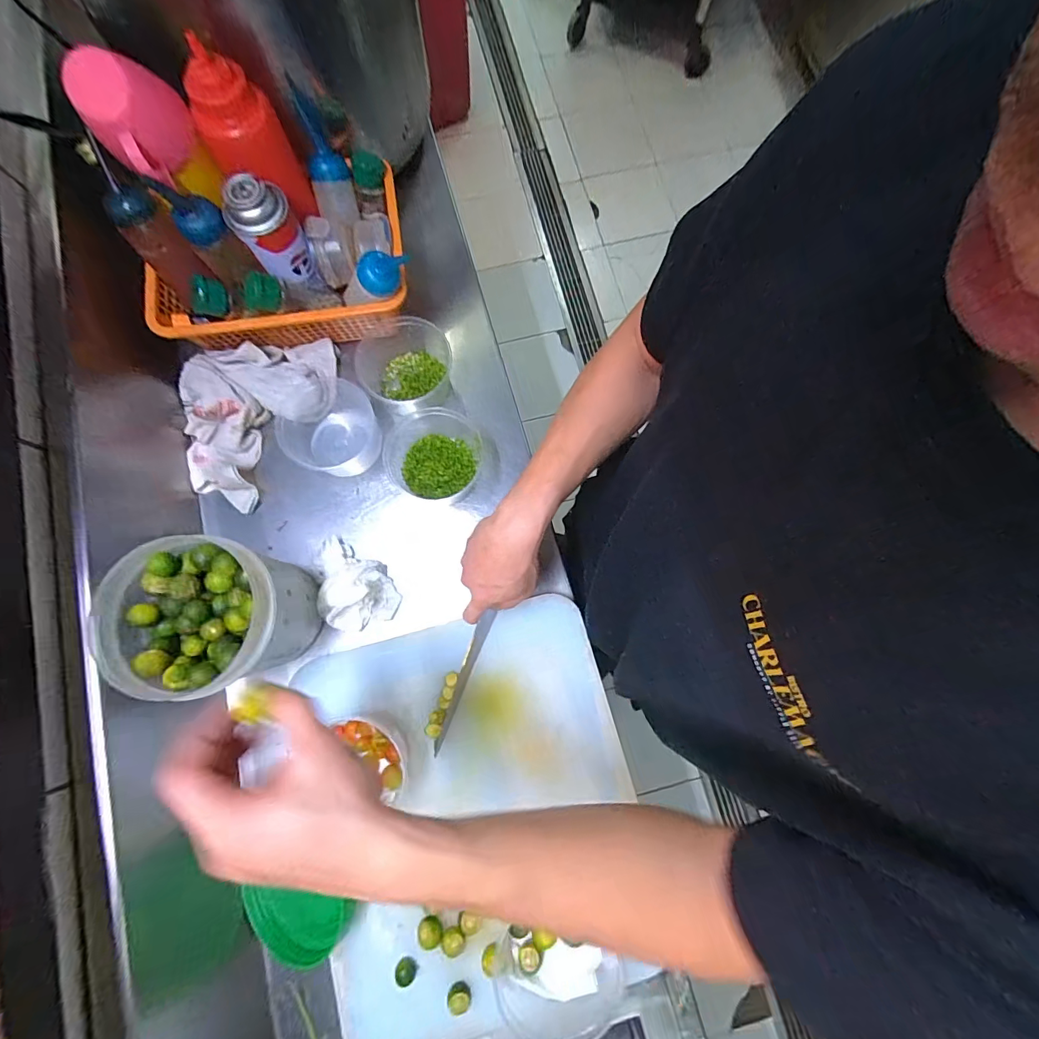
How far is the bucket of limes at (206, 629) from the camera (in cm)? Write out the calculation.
Endpoints: (89, 618), (322, 618)
True size ≈ 24.0 cm
Size in the image = 322 − 89 = 233 px
Focal length ≈ 440 px
Depth = focal length × true size ÷ size in the image = 440 × 24.0 ÷ 233 = 45.3 cm
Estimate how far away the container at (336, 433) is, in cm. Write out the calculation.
Endpoints: (285, 455), (370, 401)
True size ≈ 12.7 cm
Size in the image = √((370 − 285)² + (455 − 401)²) = 101 px
Depth = focal length × true size ÷ size in the image = 440 × 12.7 ÷ 101 = 55.3 cm
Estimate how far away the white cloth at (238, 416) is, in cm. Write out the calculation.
Endpoints: (249, 343), (249, 513)
True size ≈ 21.8 cm
Size in the image = 513 − 343 = 170 px
Depth = focal length × true size ÷ size in the image = 440 × 21.8 ÷ 170 = 56.4 cm
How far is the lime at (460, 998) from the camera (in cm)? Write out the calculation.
Endpoints: (459, 980), (459, 1016)
True size ≈ 3.4 cm
Size in the image = 1016 − 980 = 36 px
Depth = focal length × true size ÷ size in the image = 440 × 3.4 ÷ 36 = 41.6 cm
